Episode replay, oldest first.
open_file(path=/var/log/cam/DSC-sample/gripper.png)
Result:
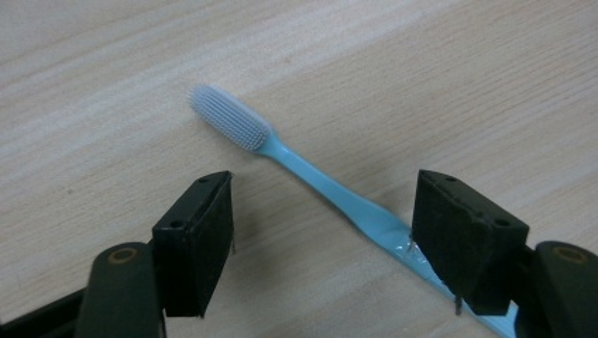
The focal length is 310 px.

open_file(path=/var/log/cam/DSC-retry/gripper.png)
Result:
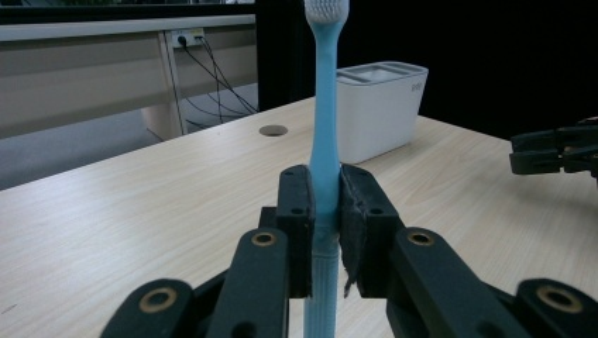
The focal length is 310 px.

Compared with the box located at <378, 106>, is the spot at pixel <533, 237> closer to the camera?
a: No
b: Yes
b
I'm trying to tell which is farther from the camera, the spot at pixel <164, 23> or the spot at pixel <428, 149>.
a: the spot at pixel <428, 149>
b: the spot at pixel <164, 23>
b
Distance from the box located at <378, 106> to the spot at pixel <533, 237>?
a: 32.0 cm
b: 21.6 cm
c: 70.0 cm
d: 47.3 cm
b
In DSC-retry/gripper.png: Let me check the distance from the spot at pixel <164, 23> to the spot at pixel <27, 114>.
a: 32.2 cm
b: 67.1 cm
b
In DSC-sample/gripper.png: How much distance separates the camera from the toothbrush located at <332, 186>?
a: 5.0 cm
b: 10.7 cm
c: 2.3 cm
b
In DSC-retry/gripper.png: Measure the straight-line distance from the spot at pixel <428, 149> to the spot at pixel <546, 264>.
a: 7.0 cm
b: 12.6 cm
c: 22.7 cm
c
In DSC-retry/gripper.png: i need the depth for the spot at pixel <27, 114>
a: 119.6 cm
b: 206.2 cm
a
